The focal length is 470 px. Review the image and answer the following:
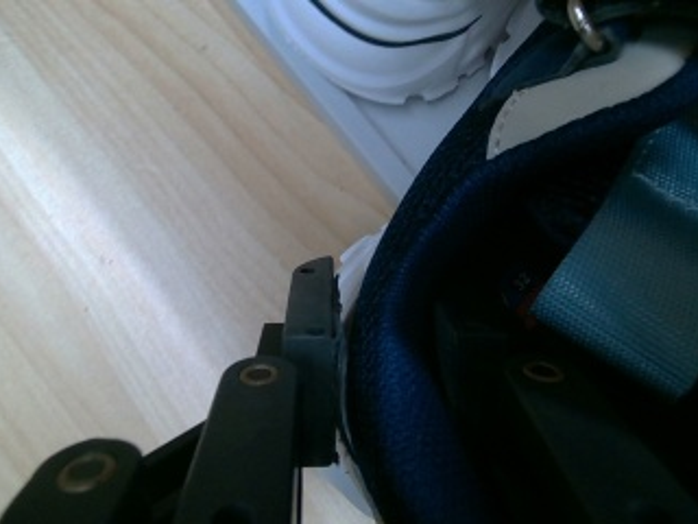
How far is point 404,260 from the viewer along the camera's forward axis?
0.261 ft

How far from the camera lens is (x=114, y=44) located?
168 mm

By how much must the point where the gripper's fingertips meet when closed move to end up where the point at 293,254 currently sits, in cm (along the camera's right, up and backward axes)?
(-2.6, 1.1, -5.9)

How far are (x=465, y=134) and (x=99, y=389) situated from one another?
0.15 metres

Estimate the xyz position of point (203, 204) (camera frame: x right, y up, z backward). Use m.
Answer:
(-0.053, 0.021, -0.169)

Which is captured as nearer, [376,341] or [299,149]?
[376,341]

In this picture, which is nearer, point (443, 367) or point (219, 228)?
point (443, 367)

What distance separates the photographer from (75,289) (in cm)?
16.6

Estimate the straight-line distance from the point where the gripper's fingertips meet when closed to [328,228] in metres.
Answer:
0.07

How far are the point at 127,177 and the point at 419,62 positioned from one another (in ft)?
0.35

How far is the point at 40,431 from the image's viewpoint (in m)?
0.16

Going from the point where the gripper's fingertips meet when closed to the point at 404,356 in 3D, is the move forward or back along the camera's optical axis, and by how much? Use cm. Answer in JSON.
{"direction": "back", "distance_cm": 3.6}

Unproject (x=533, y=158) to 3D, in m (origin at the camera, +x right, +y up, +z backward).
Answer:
(0.029, 0.016, -0.074)

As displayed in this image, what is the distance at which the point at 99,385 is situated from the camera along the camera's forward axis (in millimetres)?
166

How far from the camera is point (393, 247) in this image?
84mm

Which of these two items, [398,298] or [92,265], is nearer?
[398,298]

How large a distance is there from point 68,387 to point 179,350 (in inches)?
1.64

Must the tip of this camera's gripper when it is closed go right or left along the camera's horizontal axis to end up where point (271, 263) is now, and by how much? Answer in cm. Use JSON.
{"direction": "left", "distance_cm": 3.4}

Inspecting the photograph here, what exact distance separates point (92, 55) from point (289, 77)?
72mm

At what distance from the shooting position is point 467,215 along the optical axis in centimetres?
7.8

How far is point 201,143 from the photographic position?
170mm

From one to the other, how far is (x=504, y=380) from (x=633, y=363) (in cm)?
2.2

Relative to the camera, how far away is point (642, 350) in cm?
7.4

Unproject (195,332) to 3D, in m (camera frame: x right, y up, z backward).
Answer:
(-0.056, -0.026, -0.168)

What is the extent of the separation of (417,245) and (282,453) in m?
0.04
